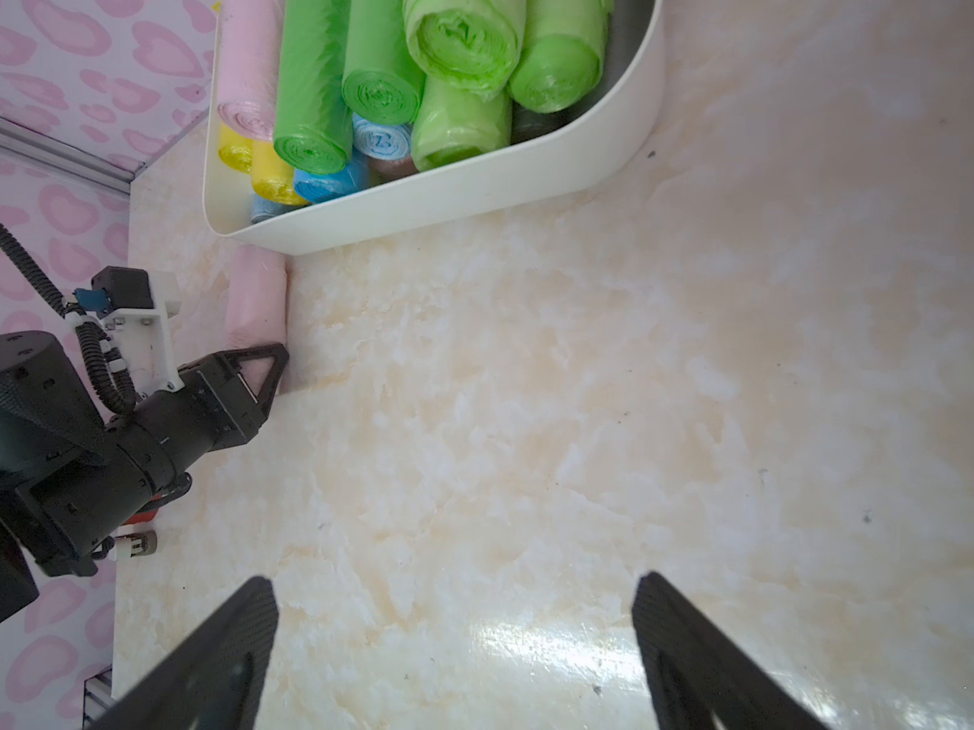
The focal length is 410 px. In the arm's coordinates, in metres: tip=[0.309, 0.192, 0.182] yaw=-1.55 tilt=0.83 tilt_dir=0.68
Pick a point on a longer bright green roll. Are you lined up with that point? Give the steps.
Longer bright green roll: pixel (559, 69)
Where the gripper would land if it went straight down: (614, 503)
Error right in the image ≈ 0.004 m
Error up in the image ≈ 0.195 m
Image right, in the arm's axes = (cos(yaw), sin(yaw)) = (cos(-1.55), sin(-1.55)) = (0.021, -1.000)
Image up, in the arm's axes = (-sin(yaw), cos(yaw)) = (1.000, 0.021)
Move = error right * image right + error up * image up = 0.004 * (0.021, -1.000) + 0.195 * (1.000, 0.021) = (0.195, 0.000) m
Goal = tip + move = (0.309, 0.192) + (0.195, 0.000) = (0.504, 0.192) m
Length of the move = sqrt(0.195^2 + 0.000^2) = 0.195 m
Lined up (within 0.02 m)? 0.195 >= 0.02, so no
